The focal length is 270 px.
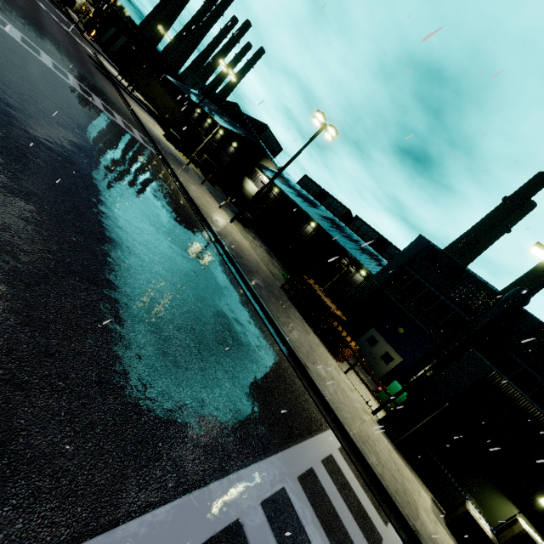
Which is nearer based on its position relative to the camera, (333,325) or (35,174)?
(35,174)

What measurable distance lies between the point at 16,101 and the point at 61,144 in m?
1.68

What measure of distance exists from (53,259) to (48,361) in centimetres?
208

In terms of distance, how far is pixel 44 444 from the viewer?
108 inches

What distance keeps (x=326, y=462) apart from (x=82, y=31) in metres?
78.2

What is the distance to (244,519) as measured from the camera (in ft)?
12.6

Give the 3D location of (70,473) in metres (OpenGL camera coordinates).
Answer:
(-2.02, -2.03, -2.74)

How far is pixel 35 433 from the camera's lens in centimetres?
275

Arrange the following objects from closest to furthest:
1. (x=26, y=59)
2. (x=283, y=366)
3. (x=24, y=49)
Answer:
(x=283, y=366), (x=26, y=59), (x=24, y=49)

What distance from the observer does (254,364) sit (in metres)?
7.55

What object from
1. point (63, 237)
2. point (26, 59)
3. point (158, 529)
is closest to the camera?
point (158, 529)

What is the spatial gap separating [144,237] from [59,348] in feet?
16.4

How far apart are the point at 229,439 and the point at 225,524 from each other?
1238mm

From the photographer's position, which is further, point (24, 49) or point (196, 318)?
point (24, 49)

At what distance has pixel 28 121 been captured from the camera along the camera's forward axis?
775 centimetres

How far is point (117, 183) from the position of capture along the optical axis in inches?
377

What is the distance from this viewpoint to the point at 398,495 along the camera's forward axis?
7887mm

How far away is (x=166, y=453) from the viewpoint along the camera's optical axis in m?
3.67

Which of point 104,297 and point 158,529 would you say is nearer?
point 158,529

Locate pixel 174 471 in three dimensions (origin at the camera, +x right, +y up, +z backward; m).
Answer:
(-1.28, -2.62, -3.58)

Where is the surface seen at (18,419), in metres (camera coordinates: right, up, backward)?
(-2.55, -1.48, -2.73)

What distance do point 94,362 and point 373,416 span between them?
11.9 m

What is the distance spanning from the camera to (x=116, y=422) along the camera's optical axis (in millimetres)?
3453
